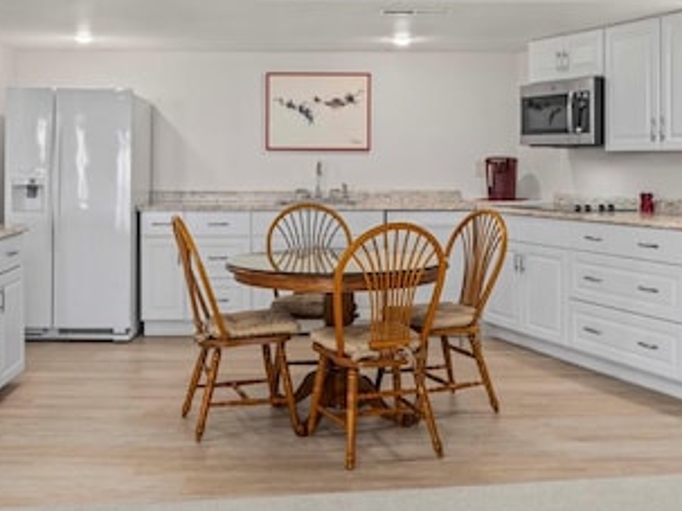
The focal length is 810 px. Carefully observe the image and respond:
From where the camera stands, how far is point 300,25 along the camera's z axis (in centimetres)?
492

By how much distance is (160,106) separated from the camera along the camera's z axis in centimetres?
605

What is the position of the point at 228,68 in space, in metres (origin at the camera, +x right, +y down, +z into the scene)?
(-0.85, -1.42, 6.05)

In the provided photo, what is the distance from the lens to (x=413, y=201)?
19.8 feet

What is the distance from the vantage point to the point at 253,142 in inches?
241

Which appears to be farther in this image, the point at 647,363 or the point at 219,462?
the point at 647,363

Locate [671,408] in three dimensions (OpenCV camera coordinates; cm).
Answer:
(155, 71, 394)

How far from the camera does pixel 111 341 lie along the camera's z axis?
5.35 m

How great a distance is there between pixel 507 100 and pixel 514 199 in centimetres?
81

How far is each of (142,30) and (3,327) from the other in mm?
2119

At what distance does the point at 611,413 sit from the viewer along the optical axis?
3873 mm

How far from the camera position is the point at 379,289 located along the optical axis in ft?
10.5

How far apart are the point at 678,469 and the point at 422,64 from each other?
3802mm

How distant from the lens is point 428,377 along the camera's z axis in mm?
4100

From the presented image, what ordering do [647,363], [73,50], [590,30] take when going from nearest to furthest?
[647,363] < [590,30] < [73,50]

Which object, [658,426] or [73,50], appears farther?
[73,50]

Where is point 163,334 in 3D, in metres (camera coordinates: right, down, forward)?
(-1.20, 0.52, 5.55)

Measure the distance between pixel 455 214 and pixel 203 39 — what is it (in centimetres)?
211

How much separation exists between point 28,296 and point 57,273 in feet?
0.80

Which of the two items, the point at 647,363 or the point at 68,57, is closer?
the point at 647,363

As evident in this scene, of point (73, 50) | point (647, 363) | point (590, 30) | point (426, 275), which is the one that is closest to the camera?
point (426, 275)

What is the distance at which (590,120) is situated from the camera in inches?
193

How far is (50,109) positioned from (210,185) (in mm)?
1369
